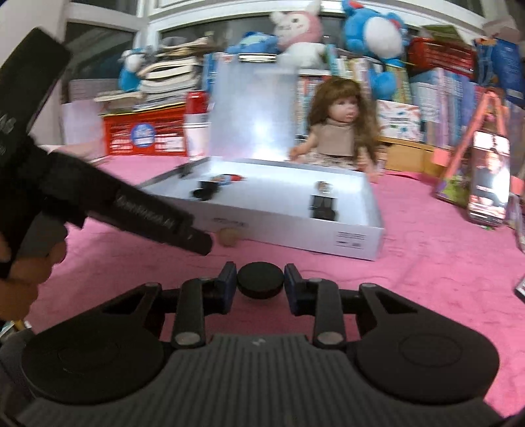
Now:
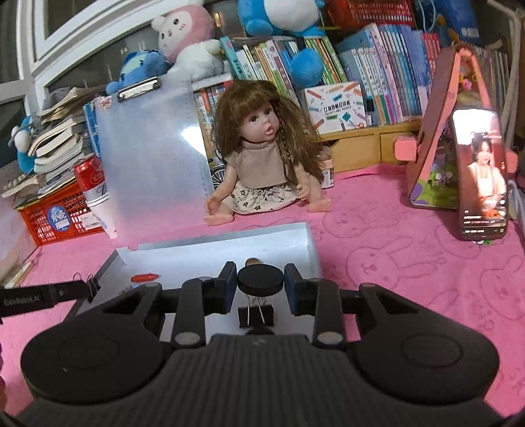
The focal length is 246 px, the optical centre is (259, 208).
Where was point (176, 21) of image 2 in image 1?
[295, 20]
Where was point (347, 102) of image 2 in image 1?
[407, 119]
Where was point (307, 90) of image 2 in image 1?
[380, 101]
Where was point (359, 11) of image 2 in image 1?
[432, 56]
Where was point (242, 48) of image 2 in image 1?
[339, 57]
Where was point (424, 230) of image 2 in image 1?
[442, 210]
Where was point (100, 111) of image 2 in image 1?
[220, 63]
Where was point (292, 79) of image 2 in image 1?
[371, 91]
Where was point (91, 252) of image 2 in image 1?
[172, 163]
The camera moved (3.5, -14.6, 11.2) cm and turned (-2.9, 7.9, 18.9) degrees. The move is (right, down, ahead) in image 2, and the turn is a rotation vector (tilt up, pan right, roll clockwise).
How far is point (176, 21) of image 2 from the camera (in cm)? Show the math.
Match in image 1: (295, 20)
Lens distortion: too large to triangulate
Depth by eye ≈ 43.4 cm
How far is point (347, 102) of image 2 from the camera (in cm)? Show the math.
Match in image 1: (407, 119)
Lens distortion: too large to triangulate
Depth by eye ≈ 44.1 cm
